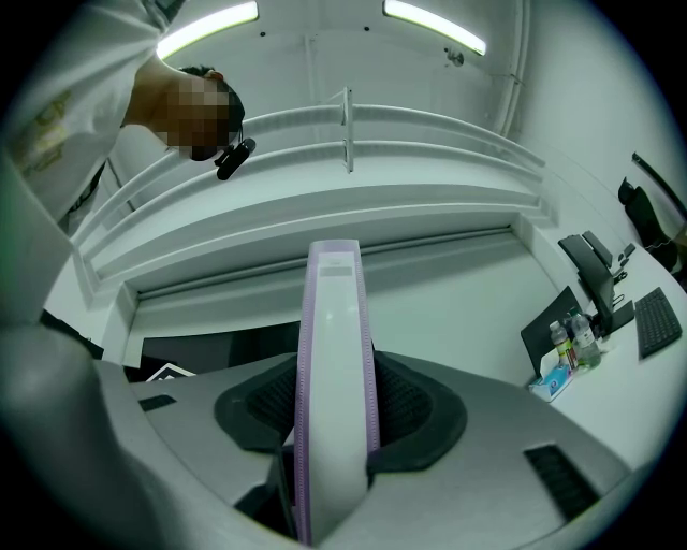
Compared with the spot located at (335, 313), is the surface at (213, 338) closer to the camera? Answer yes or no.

No

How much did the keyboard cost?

Can't tell from the photo.

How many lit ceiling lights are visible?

Two.

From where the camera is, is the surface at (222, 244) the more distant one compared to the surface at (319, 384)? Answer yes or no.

Yes

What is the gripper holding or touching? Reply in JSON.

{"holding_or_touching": "a long, flat white object with purple edges"}

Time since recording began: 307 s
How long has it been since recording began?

307 s.

